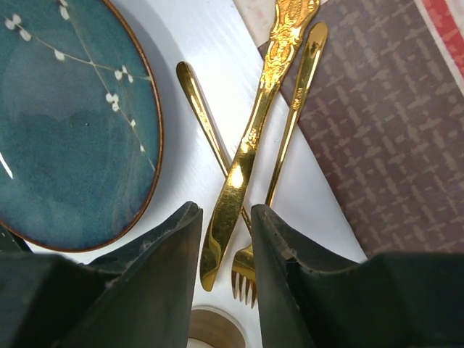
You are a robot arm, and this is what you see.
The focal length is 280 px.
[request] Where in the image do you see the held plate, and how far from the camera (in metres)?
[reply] I can't spot any held plate.
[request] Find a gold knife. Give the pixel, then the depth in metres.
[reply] <250, 138>, 0.190 m
